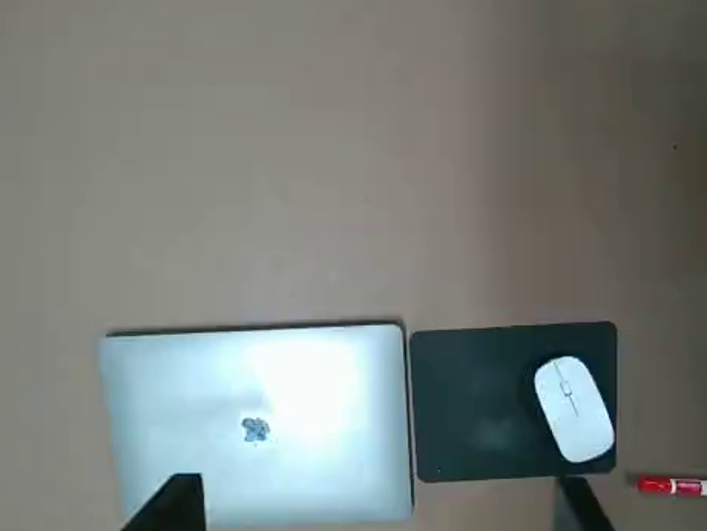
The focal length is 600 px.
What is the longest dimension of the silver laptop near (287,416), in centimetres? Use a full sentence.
The estimate for the length of the silver laptop near (287,416) is 30.3 centimetres.
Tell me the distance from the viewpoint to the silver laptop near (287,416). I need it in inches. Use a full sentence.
The silver laptop near (287,416) lies at roughly 23.7 inches from the camera.
